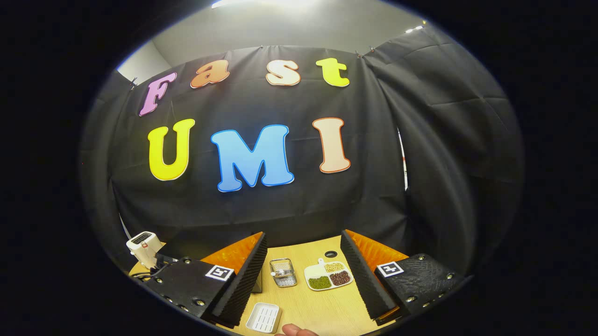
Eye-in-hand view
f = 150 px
What distance is point x=309, y=227 from the camera at?
A) 0.305 m
B) 0.650 m
C) 2.954 m
D) 1.386 m
-> B) 0.650 m
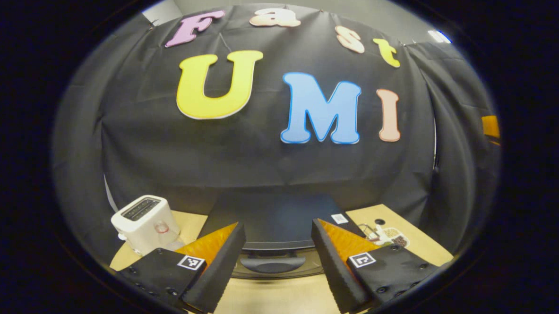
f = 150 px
What distance is point x=228, y=215 from the camera at?
A) 1.373 m
B) 0.663 m
C) 0.155 m
D) 0.320 m
-> D) 0.320 m
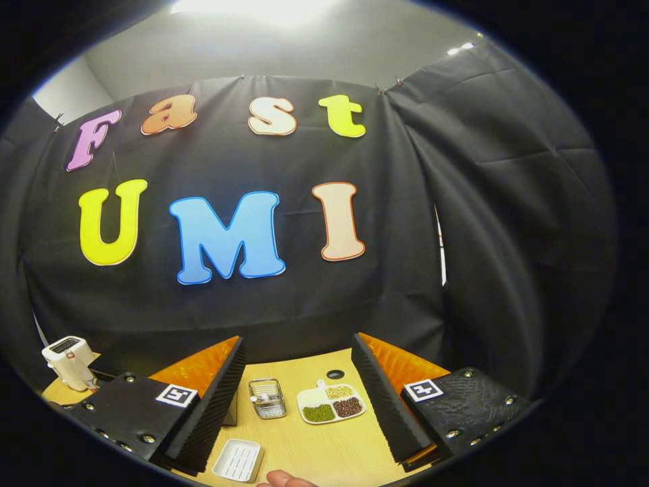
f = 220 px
What distance is point x=307, y=105 from the camera at?
A) 0.396 m
B) 2.141 m
C) 1.219 m
D) 0.695 m
-> D) 0.695 m
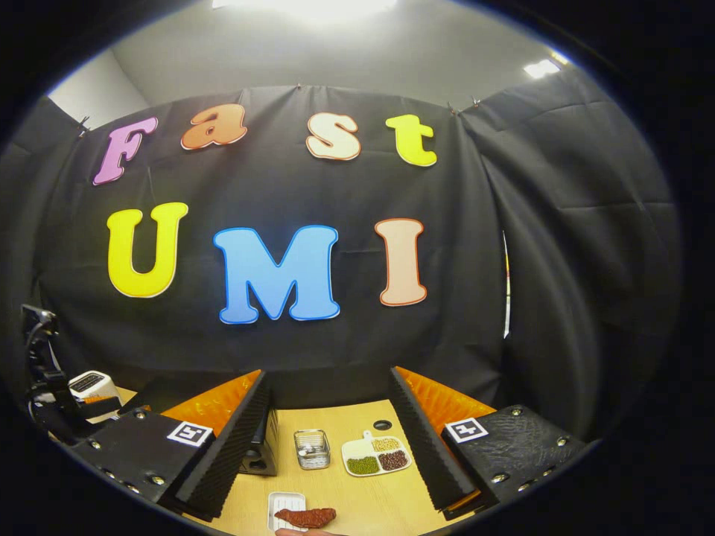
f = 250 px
What distance is point x=286, y=98 from the camera at?
A) 0.607 m
B) 0.895 m
-> A) 0.607 m
